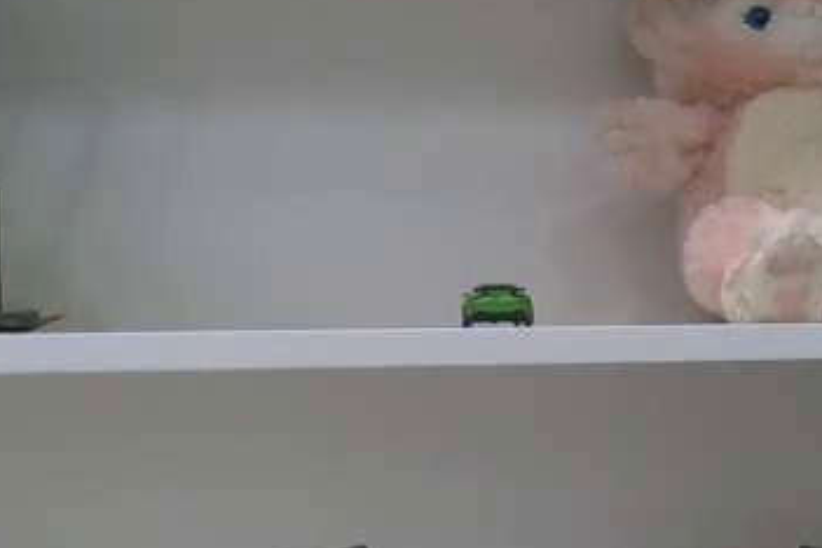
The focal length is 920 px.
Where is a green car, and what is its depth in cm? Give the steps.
Location: (497, 305)
Edges: (462, 305), (532, 305)
Apparent span = 532 - 462 = 70 px
True span: about 3.9 cm
Distance = focal length * true span / apparent span = 920 * 3.9 / 70 = 51.3 cm
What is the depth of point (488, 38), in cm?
67.6
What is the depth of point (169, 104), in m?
0.66
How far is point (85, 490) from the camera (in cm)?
65.8
